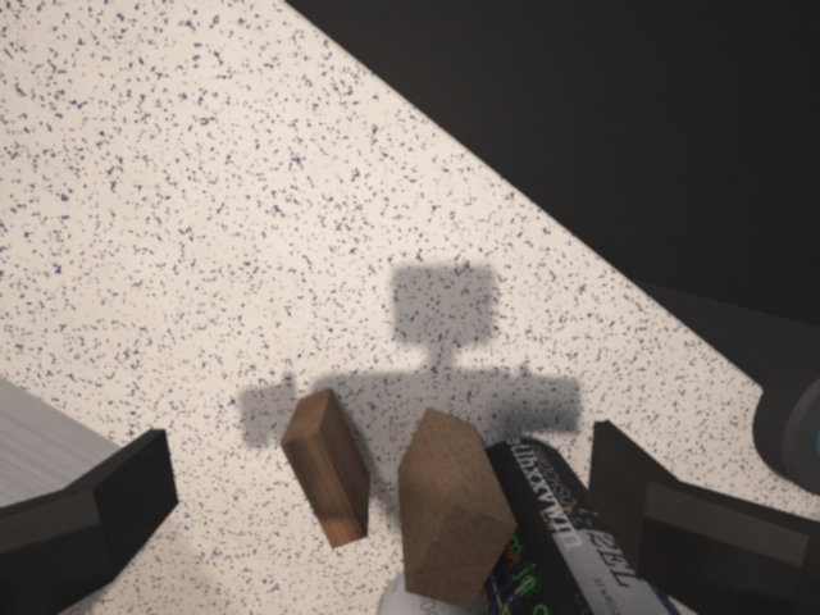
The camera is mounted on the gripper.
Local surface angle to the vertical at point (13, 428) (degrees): 0
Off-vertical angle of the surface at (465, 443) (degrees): 0
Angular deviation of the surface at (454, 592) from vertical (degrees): 90
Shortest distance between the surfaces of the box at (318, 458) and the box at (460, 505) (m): 0.015
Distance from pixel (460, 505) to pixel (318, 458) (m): 0.060
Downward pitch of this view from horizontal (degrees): 75
